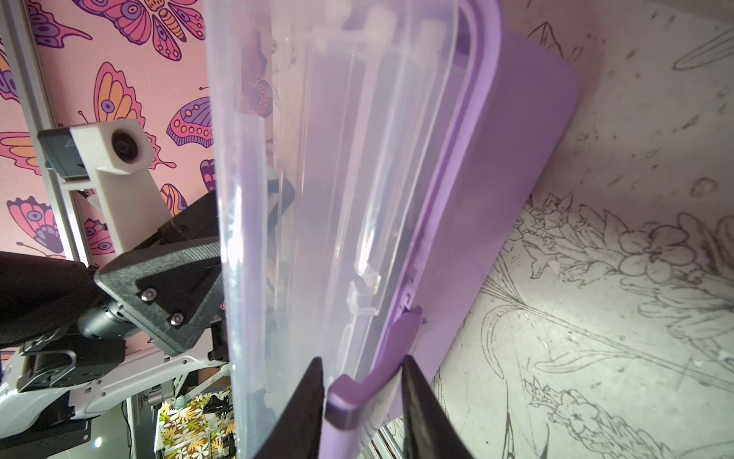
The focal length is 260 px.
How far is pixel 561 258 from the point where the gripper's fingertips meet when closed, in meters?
0.114

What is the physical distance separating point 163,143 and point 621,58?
0.726m

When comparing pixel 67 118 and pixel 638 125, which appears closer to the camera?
pixel 638 125

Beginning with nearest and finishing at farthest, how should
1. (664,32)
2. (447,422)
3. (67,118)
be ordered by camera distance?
(447,422) → (664,32) → (67,118)

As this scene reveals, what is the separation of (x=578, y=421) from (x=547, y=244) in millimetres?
86

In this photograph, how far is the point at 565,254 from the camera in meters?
0.130

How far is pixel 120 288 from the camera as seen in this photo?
5.73 inches

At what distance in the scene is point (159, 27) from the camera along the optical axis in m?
0.513

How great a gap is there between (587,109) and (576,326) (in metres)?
0.097

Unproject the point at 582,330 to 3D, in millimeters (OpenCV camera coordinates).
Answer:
(109, 49, 128)

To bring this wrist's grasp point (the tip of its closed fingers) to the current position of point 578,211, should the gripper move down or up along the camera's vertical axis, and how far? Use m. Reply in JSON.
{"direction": "up", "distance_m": 0.057}

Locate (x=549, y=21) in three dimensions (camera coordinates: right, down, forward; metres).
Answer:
(0.093, -0.094, 0.127)

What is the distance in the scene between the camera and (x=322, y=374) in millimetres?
88

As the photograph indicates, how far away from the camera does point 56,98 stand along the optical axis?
47.9 centimetres

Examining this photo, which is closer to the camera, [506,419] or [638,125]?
[638,125]

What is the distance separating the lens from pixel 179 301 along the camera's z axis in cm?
16.1

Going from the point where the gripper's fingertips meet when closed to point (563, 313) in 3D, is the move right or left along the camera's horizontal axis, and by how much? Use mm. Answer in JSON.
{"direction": "right", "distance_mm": 104}

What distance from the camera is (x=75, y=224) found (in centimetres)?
51.3

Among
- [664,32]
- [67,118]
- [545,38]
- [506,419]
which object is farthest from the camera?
[67,118]

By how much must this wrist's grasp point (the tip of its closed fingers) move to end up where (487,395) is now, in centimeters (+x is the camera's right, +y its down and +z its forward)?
(8.6, 5.8, 8.1)

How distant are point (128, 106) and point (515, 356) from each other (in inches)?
29.26

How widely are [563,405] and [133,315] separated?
248mm

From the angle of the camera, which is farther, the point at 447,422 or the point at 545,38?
the point at 545,38

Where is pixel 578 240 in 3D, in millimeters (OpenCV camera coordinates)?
(106, 7, 125)

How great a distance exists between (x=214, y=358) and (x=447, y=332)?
0.372m

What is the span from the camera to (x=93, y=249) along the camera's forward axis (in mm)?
551

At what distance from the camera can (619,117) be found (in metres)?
0.109
